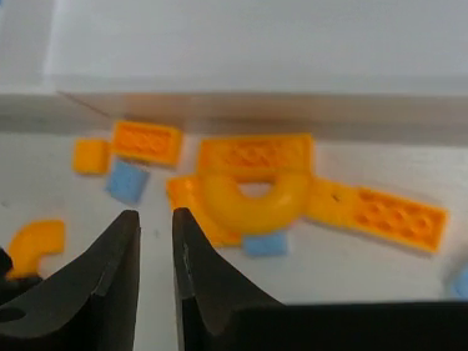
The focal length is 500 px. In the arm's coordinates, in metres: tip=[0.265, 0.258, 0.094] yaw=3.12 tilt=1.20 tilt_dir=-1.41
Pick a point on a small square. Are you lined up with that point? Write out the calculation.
Small square: pixel (127, 180)
Spot straight below the gripper: (224, 239)
Error right in the picture ≈ -0.047 m
Error up in the picture ≈ 0.030 m
Picture right, in the arm's axes = (cos(yaw), sin(yaw)) = (cos(3.12), sin(3.12)) = (-1.000, 0.022)
Picture up, in the arm's axes = (-sin(yaw), cos(yaw)) = (-0.022, -1.000)
Move = error right · picture right + error up · picture up = -0.047 · (-1.000, 0.022) + 0.030 · (-0.022, -1.000) = (0.046, -0.031) m
New position = tip + move = (0.265, 0.258) + (0.046, -0.031) = (0.311, 0.227) m
Distance to move = √(0.046² + (-0.031)²) = 0.055 m
Lined up (within 0.02 m)? 0.055 ≥ 0.02, so no
